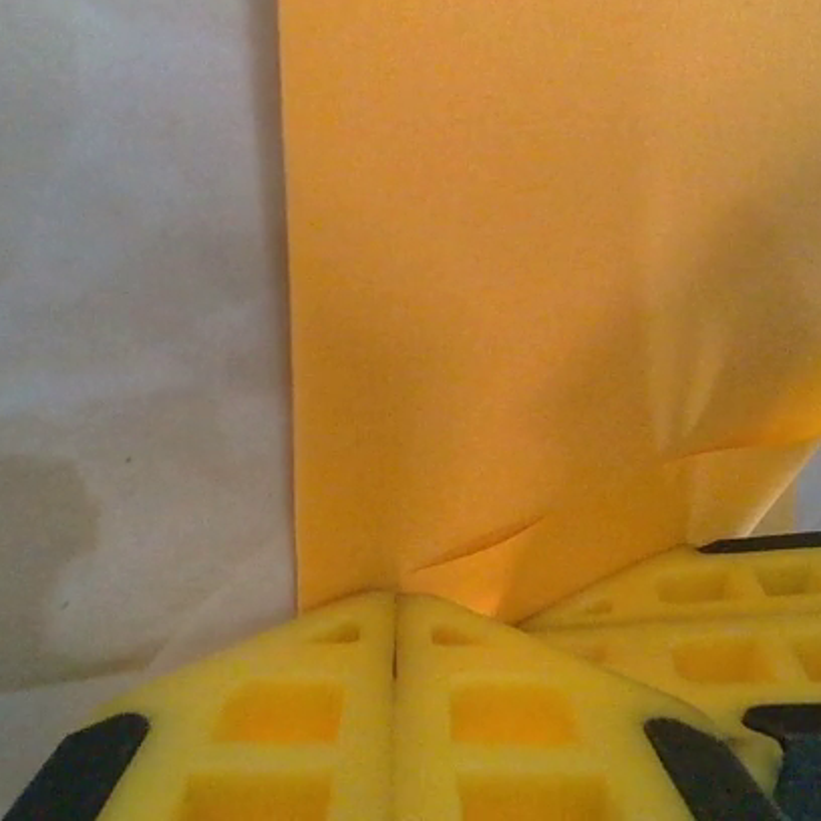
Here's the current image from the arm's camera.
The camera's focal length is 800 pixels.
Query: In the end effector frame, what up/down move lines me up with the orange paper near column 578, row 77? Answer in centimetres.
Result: up by 6.0
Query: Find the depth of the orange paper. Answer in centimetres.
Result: 8.5
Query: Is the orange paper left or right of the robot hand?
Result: right
